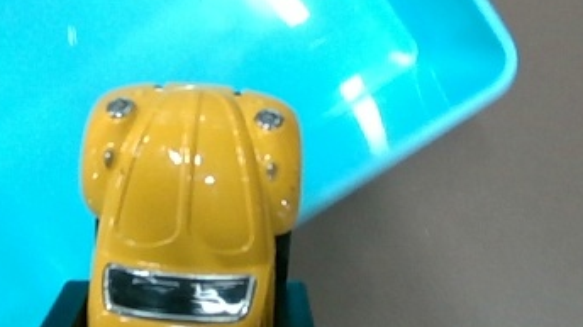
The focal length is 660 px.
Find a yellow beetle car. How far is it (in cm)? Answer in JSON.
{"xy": [190, 166], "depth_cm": 13.5}
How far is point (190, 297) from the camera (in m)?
0.131
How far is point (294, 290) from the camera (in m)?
0.152
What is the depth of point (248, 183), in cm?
13.6
